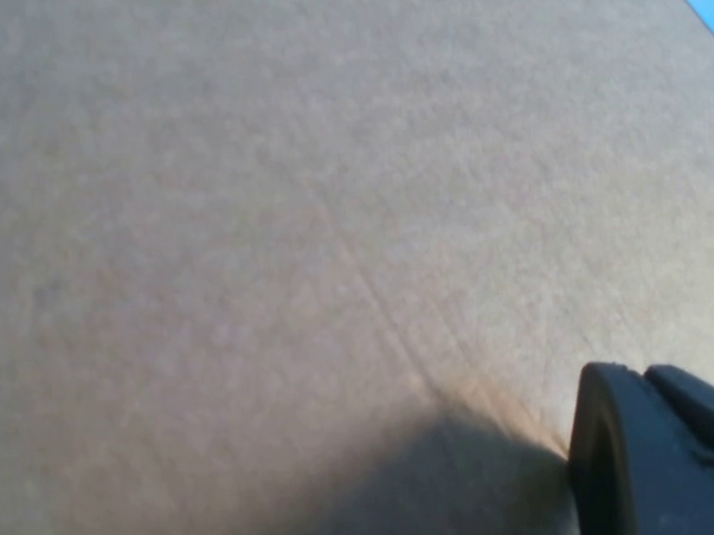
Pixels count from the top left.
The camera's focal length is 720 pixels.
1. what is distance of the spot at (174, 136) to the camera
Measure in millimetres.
159 mm
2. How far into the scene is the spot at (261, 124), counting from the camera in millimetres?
175 mm
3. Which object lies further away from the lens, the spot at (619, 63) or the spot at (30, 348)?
the spot at (619, 63)
